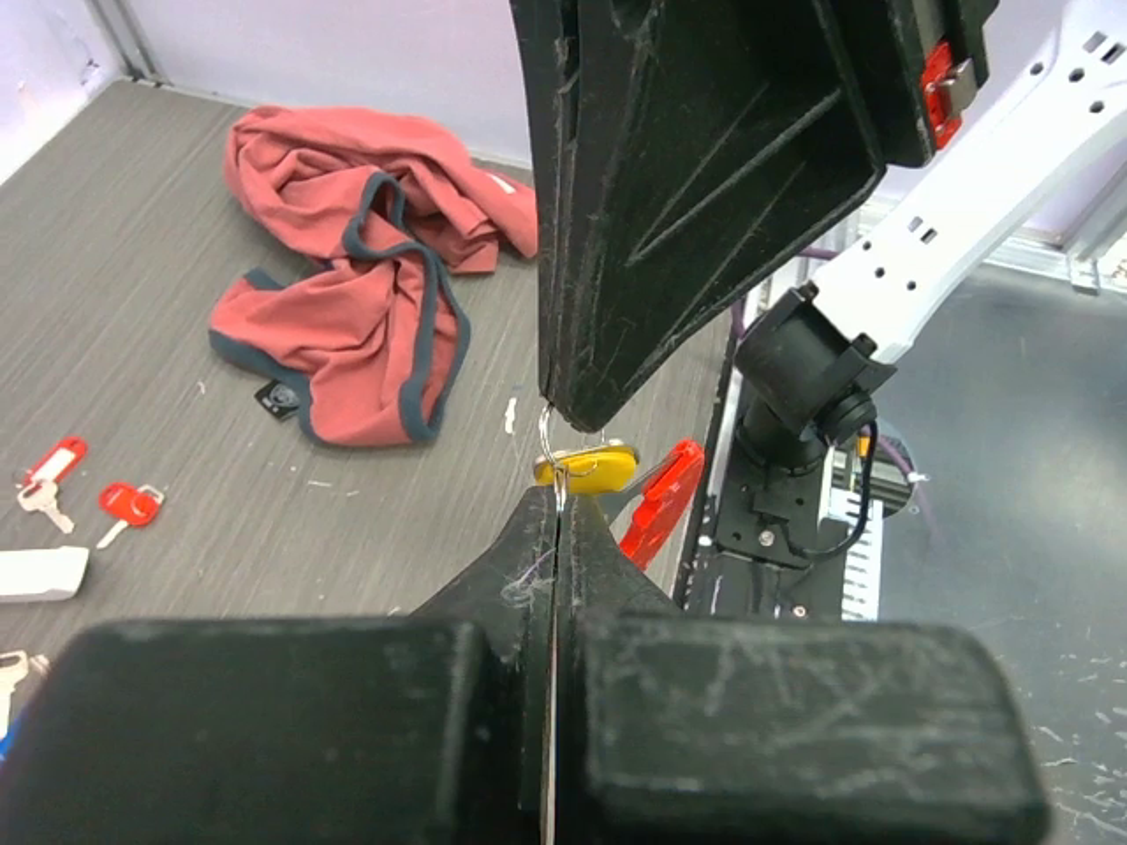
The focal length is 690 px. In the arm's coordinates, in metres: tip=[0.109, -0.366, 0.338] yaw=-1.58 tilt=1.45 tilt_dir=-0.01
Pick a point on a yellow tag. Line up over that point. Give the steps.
Yellow tag: at (601, 470)
Where the gripper would land: (551, 738)
Error right in the picture ≈ 0.011 m
Error up in the picture ≈ 0.010 m
Picture right, in the arm's axes = (cos(yaw), sin(yaw)) = (cos(-1.58), sin(-1.58)) = (-0.009, -1.000)
Picture up, in the arm's axes = (-sin(yaw), cos(yaw)) = (1.000, -0.009)
Move = error right · picture right + error up · picture up = 0.011 · (-0.009, -1.000) + 0.010 · (1.000, -0.009) = (0.010, -0.011) m
Target = tip + move = (0.109, -0.366) + (0.010, -0.011) = (0.119, -0.377) m
Length of the move = √(0.010² + (-0.011)²) = 0.015 m
Lined up before the move (within 0.02 m)? 0.015 < 0.02, so yes
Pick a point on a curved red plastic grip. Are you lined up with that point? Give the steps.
Curved red plastic grip: at (666, 497)
Where the gripper would land: (551, 738)
Error right in the picture ≈ 0.034 m
Error up in the picture ≈ 0.026 m
Picture right, in the arm's axes = (cos(yaw), sin(yaw)) = (cos(-1.58), sin(-1.58)) = (-0.009, -1.000)
Picture up, in the arm's axes = (-sin(yaw), cos(yaw)) = (1.000, -0.009)
Move = error right · picture right + error up · picture up = 0.034 · (-0.009, -1.000) + 0.026 · (1.000, -0.009) = (0.026, -0.034) m
Target = tip + move = (0.109, -0.366) + (0.026, -0.034) = (0.135, -0.400) m
Length of the move = √(0.026² + (-0.034)²) = 0.043 m
Lined up (within 0.02 m)? 0.043 ≥ 0.02, so no
